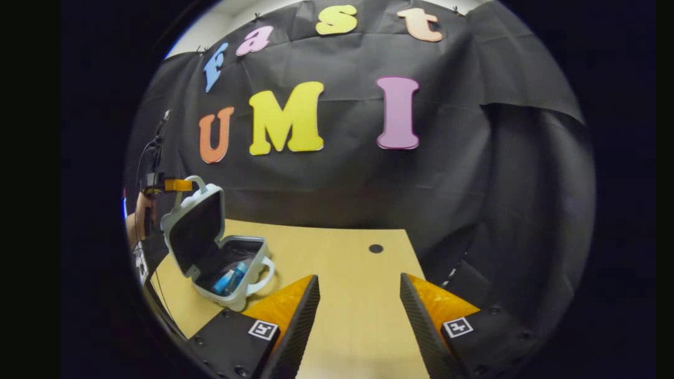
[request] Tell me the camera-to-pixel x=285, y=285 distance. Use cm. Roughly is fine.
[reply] 46 centimetres
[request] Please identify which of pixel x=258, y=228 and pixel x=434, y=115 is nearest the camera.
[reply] pixel x=434, y=115
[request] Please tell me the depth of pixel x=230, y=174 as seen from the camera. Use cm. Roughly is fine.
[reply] 85 centimetres
